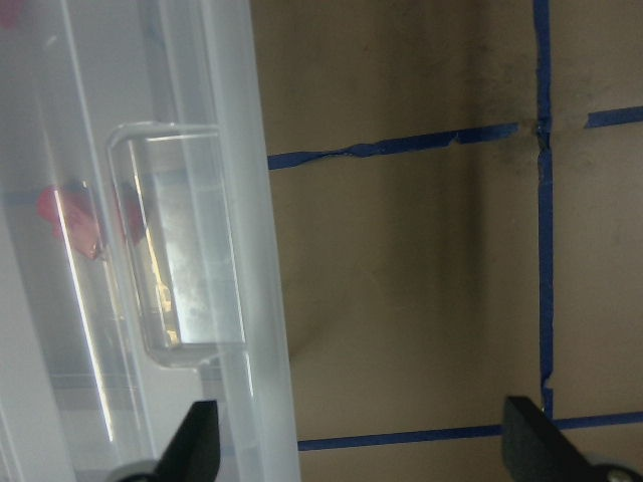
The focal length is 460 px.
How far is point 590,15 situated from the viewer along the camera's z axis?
296 millimetres

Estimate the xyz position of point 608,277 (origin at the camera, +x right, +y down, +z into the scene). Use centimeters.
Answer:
(20.6, 2.9, 34.0)

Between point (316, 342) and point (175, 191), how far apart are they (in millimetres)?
157

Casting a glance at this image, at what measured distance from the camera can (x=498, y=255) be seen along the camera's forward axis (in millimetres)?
340

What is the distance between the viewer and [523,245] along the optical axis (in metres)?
0.337

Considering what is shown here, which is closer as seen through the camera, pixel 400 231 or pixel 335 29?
pixel 335 29

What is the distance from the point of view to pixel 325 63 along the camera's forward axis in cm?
31.2

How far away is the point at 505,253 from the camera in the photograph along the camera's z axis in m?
0.339

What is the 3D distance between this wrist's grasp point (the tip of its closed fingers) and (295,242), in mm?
197

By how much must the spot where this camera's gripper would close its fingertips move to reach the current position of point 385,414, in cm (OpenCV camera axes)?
(3.6, 8.4, 22.0)

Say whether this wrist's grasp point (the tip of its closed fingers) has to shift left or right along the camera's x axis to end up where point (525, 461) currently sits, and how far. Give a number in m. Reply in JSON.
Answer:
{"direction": "right", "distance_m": 0.044}

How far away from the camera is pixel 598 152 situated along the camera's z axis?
1.041 feet

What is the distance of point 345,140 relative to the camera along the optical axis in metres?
0.324

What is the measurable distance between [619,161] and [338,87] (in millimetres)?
200

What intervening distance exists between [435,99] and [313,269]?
148 mm

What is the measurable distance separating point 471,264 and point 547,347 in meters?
0.092

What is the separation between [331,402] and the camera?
379mm

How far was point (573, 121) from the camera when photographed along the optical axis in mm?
313

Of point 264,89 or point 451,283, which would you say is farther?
point 451,283

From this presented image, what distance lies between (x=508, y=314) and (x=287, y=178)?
0.195 metres

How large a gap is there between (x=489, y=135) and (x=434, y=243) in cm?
8.4

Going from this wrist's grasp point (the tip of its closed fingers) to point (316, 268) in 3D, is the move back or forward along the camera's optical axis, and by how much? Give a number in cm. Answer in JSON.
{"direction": "forward", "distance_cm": 19.0}

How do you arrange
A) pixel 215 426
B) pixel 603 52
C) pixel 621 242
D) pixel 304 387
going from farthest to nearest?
pixel 304 387
pixel 621 242
pixel 603 52
pixel 215 426

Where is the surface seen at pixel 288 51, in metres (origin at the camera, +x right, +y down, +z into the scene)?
(-0.026, -0.125, 0.311)

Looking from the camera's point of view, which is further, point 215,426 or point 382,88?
point 382,88

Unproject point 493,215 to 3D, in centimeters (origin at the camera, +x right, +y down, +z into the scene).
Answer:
(11.9, -1.6, 33.2)

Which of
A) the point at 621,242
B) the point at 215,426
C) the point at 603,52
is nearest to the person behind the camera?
the point at 215,426
